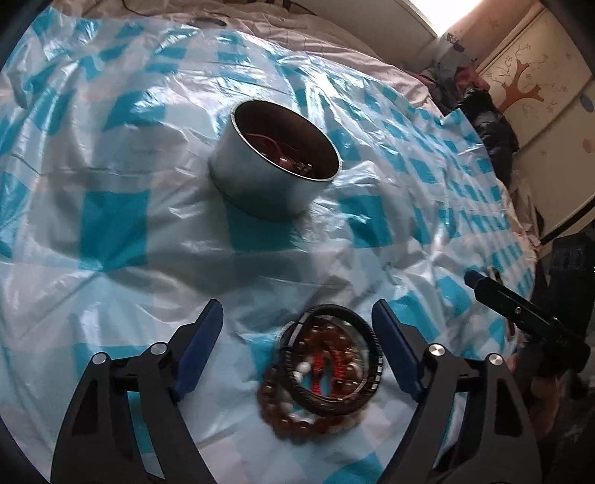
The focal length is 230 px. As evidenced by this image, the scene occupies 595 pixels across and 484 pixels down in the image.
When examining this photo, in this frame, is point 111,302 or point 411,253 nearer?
point 111,302

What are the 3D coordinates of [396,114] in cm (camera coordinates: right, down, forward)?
(26.6, -33.9, 49.5)

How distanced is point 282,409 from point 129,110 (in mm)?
246

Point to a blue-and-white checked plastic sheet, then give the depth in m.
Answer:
[112, 231], 0.113 m

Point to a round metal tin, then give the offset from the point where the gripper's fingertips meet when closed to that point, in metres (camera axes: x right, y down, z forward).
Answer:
(260, 182), offset (-0.022, -0.073, 0.013)

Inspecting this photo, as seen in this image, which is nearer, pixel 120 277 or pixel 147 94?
pixel 120 277

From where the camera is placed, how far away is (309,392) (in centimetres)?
10.9

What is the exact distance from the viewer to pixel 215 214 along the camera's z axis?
0.149 metres

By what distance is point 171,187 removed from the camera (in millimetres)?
139

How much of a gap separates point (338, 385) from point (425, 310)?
0.117 meters

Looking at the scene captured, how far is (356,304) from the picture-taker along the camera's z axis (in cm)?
17.3

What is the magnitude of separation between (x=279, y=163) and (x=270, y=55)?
0.378 meters

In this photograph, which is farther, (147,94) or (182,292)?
(147,94)

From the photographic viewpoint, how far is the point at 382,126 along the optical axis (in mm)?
375

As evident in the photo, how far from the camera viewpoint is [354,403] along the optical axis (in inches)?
4.24

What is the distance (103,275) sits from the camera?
10.5 cm

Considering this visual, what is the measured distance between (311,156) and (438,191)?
274 mm

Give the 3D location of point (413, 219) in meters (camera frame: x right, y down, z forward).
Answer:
(0.138, -0.027, 0.244)

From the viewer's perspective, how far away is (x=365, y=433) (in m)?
0.113
